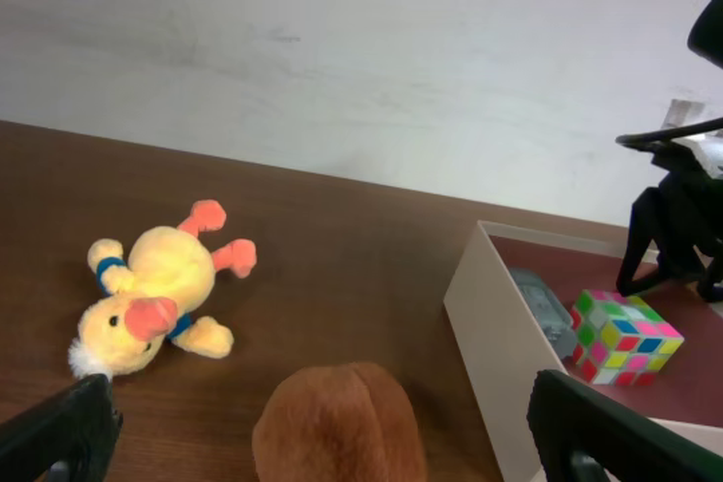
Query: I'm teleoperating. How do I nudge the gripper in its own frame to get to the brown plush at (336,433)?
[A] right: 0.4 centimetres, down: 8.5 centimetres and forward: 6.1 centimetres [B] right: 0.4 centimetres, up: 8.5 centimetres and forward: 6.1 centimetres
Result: [A] right: 0.4 centimetres, down: 8.5 centimetres and forward: 6.1 centimetres
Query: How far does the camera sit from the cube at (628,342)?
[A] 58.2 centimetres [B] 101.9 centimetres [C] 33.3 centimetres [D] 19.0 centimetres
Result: [C] 33.3 centimetres
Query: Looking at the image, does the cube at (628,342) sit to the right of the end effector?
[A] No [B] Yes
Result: [B] Yes
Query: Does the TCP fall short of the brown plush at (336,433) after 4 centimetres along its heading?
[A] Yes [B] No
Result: [A] Yes
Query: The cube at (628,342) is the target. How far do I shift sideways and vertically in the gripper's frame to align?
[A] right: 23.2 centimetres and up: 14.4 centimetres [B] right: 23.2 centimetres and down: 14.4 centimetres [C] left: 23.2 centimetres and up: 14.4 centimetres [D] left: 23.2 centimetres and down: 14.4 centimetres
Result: [B] right: 23.2 centimetres and down: 14.4 centimetres
